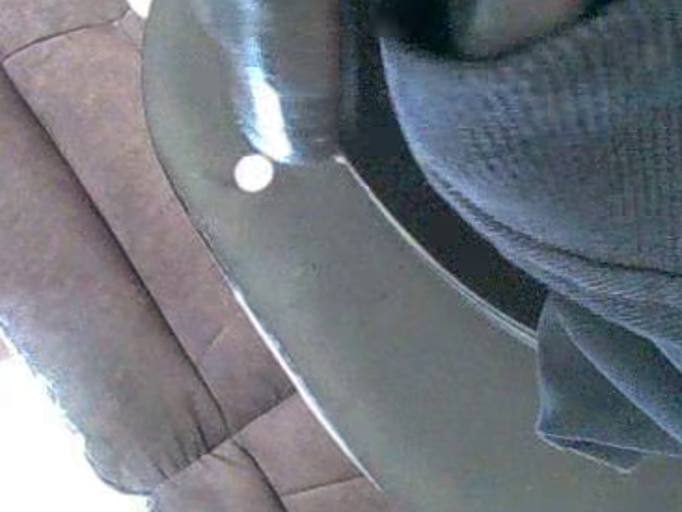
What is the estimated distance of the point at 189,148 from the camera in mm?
407

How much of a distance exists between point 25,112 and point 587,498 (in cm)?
94.4

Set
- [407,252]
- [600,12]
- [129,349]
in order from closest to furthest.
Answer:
[600,12] < [407,252] < [129,349]

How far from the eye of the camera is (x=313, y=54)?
6.7 cm

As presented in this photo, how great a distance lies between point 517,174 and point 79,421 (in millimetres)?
1035

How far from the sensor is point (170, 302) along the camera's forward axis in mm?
993

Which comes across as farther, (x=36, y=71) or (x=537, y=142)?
(x=36, y=71)

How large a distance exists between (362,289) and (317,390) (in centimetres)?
6.0

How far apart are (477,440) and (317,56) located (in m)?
0.305

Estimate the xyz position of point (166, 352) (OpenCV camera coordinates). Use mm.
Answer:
(-229, 125, 991)

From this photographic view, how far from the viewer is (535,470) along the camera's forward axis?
0.335 m

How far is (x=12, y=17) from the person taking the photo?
1.028 m

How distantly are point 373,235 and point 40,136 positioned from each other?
0.806m

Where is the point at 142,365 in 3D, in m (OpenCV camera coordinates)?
(-0.260, 0.142, 0.991)

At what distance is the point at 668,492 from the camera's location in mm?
318

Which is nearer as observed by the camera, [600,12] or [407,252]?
[600,12]

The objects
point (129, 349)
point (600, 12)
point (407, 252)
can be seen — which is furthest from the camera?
point (129, 349)

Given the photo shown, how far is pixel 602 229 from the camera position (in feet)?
0.237

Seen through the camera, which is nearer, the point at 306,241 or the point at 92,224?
the point at 306,241

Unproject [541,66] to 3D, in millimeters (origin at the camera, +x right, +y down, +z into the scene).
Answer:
(17, -16, 60)

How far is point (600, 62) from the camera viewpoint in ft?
0.193

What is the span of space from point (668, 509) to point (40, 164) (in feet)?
3.012

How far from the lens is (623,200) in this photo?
69 millimetres
